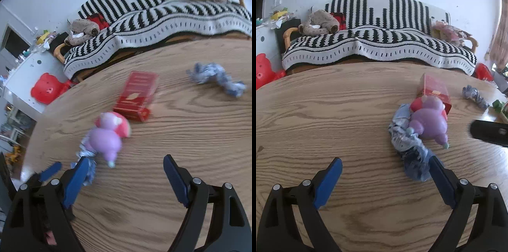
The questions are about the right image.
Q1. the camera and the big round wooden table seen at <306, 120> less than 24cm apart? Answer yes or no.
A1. yes

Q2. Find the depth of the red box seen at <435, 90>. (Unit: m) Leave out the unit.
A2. 0.205

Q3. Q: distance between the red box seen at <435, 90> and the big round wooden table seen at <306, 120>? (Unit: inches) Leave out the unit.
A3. 9.5

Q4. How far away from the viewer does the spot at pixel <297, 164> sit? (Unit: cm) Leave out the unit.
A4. 12.6

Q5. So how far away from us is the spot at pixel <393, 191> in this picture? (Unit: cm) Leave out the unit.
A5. 11.8

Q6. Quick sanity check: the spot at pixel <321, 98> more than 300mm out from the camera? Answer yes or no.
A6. no

